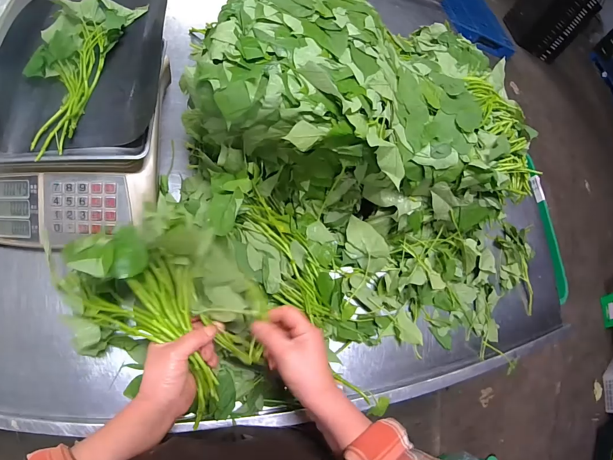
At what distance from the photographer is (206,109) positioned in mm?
407

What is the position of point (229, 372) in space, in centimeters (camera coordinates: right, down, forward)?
(-9.6, 18.9, 43.9)

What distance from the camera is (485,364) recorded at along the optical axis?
555mm

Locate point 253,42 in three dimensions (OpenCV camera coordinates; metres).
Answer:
(-0.058, -0.238, 0.407)

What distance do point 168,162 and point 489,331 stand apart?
659 mm

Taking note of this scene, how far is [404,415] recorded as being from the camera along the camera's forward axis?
45.73 inches

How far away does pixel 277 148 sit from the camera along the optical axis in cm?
46.2

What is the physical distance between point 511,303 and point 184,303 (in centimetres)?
65.6

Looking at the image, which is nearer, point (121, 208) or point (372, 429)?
point (372, 429)

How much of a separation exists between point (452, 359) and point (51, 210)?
695mm

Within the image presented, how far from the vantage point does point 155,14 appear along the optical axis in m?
0.47

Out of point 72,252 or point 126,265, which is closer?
point 72,252

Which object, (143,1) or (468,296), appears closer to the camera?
(143,1)

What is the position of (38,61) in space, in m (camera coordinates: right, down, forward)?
(-0.381, -0.257, 0.373)

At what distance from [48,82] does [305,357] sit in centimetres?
53.2

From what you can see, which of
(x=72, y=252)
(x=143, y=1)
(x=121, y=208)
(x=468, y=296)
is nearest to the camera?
(x=72, y=252)

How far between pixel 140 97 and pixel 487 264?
63.2 centimetres

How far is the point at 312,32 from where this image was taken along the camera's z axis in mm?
431

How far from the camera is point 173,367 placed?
1.083ft

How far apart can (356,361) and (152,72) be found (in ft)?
1.70

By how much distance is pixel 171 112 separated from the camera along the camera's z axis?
56.2 cm

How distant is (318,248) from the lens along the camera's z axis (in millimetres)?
545

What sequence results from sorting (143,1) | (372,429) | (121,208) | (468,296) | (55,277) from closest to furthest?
(372,429) < (55,277) < (121,208) < (143,1) < (468,296)
